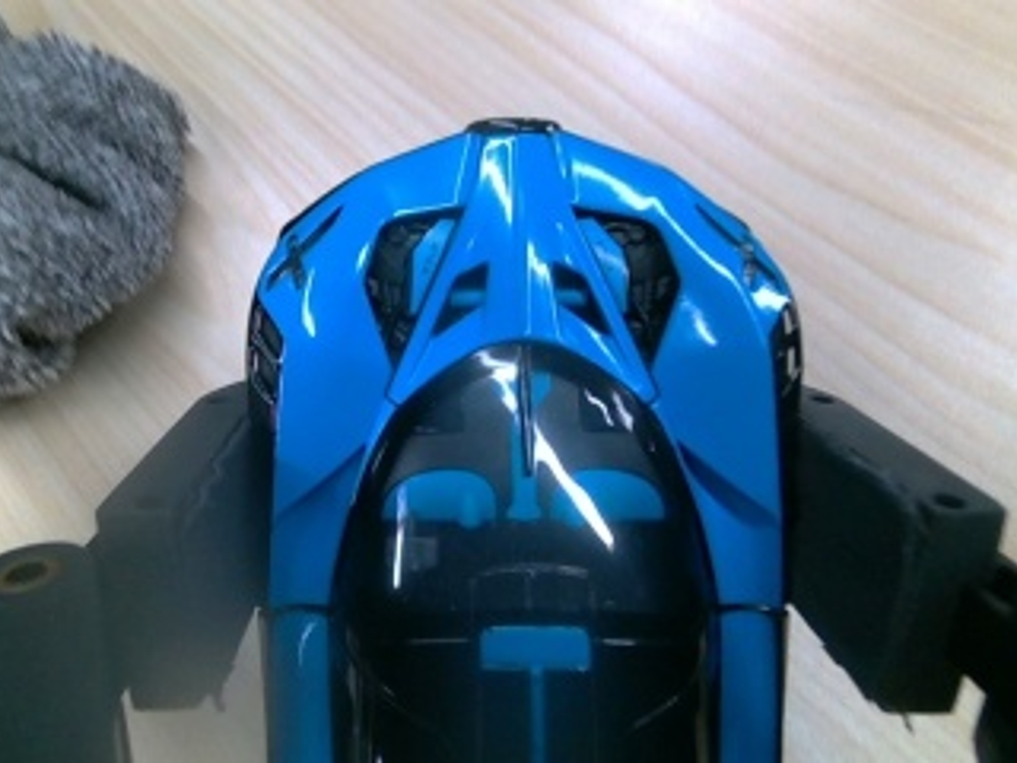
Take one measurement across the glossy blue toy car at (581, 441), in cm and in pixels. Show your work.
Physical size ≈ 5.4 cm
Edges: (274, 441), (780, 441)
Size in the image = 780 − 274 = 506 px
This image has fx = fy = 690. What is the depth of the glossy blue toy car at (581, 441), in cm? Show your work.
Distance from the camera = focal length × physical size / size in the image = 690 × 5.4 / 506 = 7.4 cm
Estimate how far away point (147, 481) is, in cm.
6.9
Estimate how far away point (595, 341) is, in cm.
7.3
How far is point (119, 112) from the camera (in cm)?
15.6
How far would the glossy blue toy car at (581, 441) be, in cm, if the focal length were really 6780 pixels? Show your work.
Distance from the camera = focal length × physical size / size in the image = 6780 × 5.4 / 506 = 72.4 cm
